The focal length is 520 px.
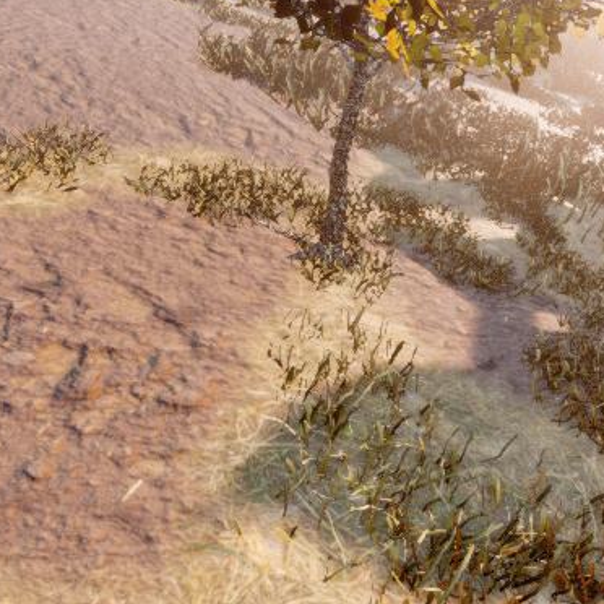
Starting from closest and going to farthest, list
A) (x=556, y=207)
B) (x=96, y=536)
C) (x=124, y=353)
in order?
1. (x=96, y=536)
2. (x=124, y=353)
3. (x=556, y=207)

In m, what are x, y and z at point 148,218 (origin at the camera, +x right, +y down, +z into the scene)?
(-2.03, -1.16, 7.37)

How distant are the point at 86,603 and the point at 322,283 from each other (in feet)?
14.3

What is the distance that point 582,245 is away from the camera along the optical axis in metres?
9.44

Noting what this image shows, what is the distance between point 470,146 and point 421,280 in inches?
293

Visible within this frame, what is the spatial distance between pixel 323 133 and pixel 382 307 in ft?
20.4

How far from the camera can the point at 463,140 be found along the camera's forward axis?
1226cm

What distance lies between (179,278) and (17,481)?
2.97 m

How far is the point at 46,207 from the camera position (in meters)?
7.06

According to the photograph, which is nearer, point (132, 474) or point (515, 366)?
point (132, 474)

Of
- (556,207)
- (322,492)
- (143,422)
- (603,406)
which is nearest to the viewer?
(322,492)

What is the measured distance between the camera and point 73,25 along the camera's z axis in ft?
41.8

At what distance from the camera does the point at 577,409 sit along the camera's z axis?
499 centimetres

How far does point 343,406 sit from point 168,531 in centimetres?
151

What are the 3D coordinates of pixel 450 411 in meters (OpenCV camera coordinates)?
(1.41, 1.02, 4.78)

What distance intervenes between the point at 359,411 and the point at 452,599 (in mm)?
1685

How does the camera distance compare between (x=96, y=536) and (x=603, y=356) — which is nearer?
(x=96, y=536)

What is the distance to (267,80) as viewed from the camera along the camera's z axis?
12.5 m

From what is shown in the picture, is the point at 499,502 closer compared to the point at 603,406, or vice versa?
the point at 499,502

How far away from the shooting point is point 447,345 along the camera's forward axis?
230 inches

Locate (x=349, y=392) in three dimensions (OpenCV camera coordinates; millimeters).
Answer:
(411, 720, 4242)

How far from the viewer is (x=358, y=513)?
3.62 metres

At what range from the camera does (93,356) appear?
4.64 meters
